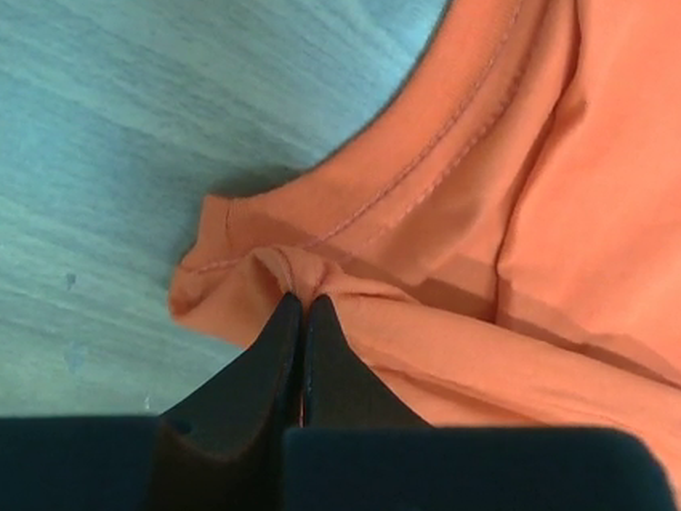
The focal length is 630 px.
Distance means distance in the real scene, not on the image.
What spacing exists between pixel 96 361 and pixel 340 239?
0.268 feet

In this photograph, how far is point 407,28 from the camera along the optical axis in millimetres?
163

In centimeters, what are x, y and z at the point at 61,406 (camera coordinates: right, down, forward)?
(-8.6, 4.6, 19.3)

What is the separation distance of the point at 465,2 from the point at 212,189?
8.4 centimetres

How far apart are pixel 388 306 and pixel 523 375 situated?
58 mm

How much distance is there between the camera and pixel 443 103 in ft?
0.568

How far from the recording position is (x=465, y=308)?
0.677 ft

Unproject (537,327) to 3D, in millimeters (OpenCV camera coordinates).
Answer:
(66, 24, 213)

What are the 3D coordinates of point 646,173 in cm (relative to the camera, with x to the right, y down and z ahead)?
(9.6, -2.6, 19.6)

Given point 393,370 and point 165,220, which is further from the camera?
point 393,370

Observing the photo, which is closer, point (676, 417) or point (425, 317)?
point (425, 317)

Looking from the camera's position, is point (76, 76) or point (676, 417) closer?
point (76, 76)

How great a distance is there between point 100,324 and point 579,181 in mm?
150

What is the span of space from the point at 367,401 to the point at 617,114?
0.140 meters

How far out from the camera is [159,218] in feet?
0.564

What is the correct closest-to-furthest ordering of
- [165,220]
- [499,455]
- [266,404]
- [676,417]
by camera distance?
1. [499,455]
2. [266,404]
3. [165,220]
4. [676,417]

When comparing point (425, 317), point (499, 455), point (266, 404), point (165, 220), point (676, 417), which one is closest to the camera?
point (499, 455)

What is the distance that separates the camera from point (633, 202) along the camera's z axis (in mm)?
200

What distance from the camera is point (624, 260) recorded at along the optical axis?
208 mm

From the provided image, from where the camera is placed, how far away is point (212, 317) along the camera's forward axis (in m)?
0.179

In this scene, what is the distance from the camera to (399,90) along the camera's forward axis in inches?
6.69

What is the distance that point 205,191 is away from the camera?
0.171 meters
